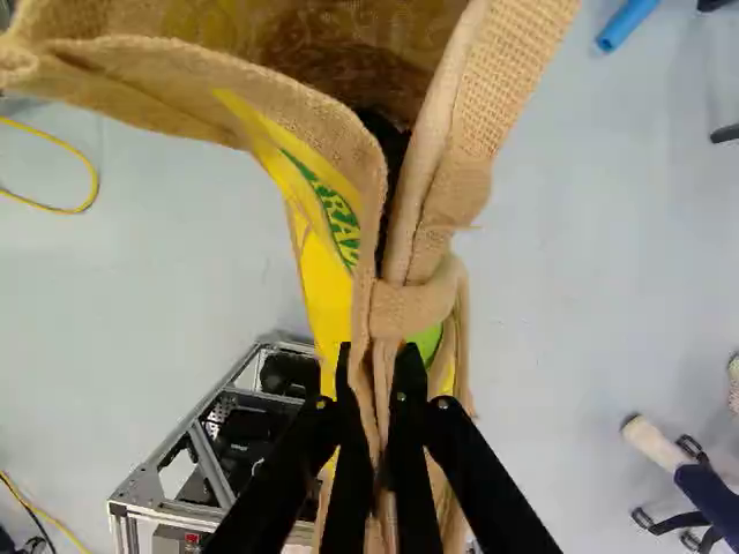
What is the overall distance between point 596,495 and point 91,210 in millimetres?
2035

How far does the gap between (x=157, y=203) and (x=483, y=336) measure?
105.2cm

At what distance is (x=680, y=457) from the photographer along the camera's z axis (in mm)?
931

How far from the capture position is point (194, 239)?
801mm

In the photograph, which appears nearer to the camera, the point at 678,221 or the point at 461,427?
the point at 461,427

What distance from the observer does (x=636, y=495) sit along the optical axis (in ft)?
3.581

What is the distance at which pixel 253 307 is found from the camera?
85.6cm

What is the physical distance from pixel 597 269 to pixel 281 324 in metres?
1.007

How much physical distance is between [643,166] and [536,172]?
1.060ft

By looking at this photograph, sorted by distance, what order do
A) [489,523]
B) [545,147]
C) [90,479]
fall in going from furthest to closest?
[90,479]
[545,147]
[489,523]

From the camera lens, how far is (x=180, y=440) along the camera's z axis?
0.435 m

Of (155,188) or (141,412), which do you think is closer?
(155,188)

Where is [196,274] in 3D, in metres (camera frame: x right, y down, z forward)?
(-0.542, -0.038, 0.826)

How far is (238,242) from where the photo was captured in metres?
0.806

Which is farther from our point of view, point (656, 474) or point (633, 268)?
point (656, 474)

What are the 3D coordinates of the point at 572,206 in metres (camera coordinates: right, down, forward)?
(0.570, -0.237, 0.799)

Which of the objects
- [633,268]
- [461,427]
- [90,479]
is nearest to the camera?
[461,427]

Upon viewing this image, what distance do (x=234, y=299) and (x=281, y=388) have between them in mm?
311

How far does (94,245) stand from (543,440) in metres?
1.616

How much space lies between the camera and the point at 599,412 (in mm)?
983

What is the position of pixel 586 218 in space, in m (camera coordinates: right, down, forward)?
(0.619, -0.203, 0.809)

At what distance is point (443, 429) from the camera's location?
11.6 centimetres

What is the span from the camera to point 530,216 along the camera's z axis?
2.638ft
